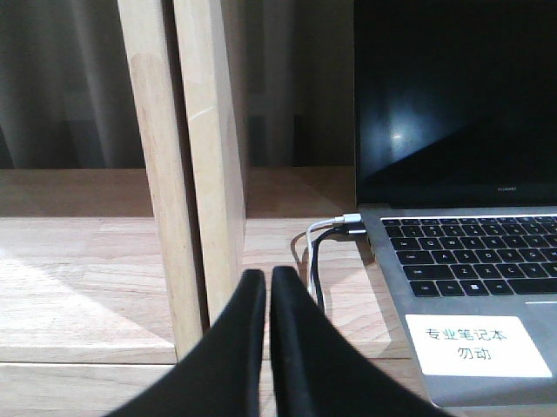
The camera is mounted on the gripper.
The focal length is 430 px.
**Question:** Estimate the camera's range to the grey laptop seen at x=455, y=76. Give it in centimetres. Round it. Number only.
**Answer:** 43

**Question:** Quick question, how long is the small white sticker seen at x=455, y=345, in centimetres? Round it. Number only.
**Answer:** 8

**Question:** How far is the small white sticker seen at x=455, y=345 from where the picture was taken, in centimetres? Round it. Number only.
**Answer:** 29

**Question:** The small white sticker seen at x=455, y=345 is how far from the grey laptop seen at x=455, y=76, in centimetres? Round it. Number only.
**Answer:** 27

